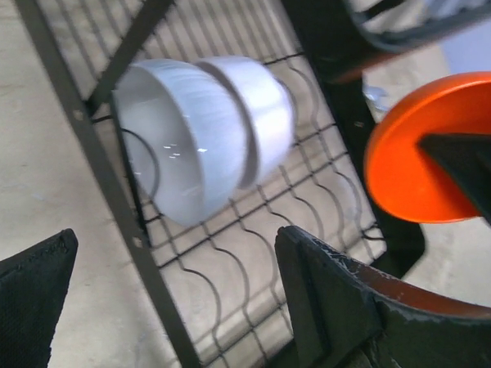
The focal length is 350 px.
Is the orange bowl at pixel [474, 102] within a radius of 420 millimetres around the gripper fingertips?
Answer: yes
Is the white bowl at pixel [177, 108] within a radius of 200 millimetres around the gripper fingertips?
Answer: yes
